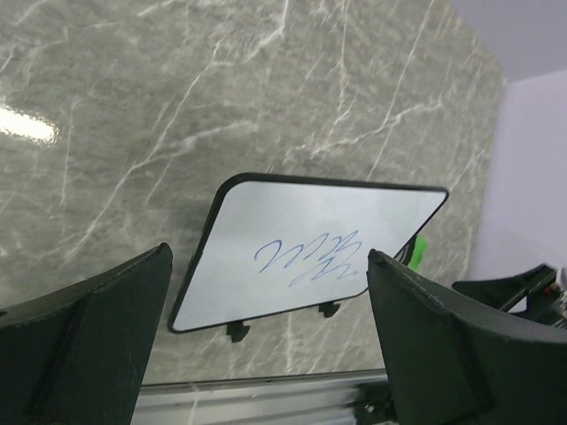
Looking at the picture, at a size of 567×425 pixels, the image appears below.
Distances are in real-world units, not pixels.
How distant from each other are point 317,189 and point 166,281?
171 mm

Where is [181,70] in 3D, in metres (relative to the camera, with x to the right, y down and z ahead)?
(-0.108, -0.154, 0.367)

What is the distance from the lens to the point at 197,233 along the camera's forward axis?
389 mm

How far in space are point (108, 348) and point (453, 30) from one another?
0.81 metres

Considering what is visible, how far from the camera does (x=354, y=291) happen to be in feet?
1.64

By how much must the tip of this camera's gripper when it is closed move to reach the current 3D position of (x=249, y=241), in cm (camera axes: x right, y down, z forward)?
(-2.2, 0.5, 15.1)

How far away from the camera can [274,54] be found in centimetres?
43.6

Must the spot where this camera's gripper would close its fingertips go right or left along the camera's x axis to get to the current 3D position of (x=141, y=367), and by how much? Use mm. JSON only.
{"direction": "left", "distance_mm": 43}

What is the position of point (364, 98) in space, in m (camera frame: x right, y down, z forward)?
(0.129, -0.182, 0.541)

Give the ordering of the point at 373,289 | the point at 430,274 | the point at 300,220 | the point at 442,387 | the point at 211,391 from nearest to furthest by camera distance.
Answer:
the point at 442,387, the point at 373,289, the point at 300,220, the point at 211,391, the point at 430,274

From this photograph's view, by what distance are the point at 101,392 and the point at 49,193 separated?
272mm

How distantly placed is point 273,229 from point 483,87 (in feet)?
2.38

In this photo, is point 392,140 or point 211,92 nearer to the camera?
point 211,92

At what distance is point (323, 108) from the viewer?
0.49 m

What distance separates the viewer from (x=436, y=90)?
0.66 meters

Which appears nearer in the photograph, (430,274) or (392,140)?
(392,140)

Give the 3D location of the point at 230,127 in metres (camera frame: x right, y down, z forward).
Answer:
(-0.060, -0.103, 0.405)

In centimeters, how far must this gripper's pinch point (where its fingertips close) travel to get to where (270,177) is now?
11.7

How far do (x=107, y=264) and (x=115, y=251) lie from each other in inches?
0.57

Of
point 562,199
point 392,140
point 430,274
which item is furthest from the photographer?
point 562,199

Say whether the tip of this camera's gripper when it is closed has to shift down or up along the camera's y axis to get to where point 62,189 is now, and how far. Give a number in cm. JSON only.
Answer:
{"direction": "up", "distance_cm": 4.0}

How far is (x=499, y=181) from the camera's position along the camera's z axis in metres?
0.84

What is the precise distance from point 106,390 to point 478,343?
94 mm

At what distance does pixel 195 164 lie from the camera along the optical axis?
0.38 metres

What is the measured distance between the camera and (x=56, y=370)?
7.3 cm

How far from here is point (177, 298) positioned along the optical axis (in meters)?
0.32

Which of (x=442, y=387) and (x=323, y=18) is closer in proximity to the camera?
(x=442, y=387)
